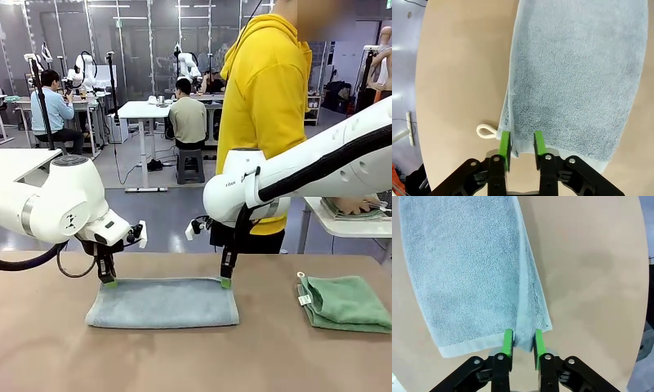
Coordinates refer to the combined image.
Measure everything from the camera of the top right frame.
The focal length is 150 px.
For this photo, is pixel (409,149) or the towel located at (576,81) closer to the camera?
The towel located at (576,81).
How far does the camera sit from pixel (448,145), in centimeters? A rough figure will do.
23 cm.
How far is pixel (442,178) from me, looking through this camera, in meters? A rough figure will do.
0.27 m.
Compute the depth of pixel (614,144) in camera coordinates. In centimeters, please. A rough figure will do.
18 cm.
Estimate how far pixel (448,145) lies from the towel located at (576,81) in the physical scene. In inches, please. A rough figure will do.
9 in.
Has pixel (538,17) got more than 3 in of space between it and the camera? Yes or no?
Yes.
